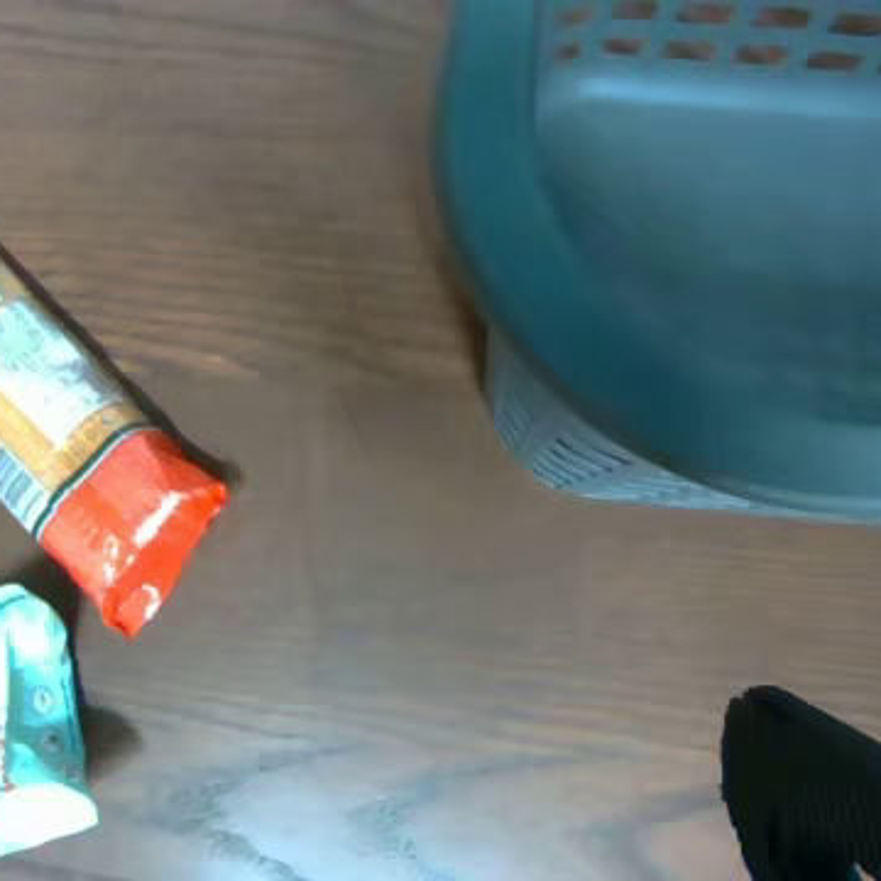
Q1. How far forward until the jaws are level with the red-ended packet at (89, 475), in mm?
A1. 258 mm

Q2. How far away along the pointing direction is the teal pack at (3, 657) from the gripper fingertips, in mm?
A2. 205 mm

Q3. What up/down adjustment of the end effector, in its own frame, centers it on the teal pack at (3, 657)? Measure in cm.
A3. 17.1 cm down

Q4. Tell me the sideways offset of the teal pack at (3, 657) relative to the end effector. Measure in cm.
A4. 15.1 cm to the left

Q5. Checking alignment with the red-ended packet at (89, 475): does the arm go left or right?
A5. Left

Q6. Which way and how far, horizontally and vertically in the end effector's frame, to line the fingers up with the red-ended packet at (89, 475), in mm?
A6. 119 mm to the left, then 108 mm down

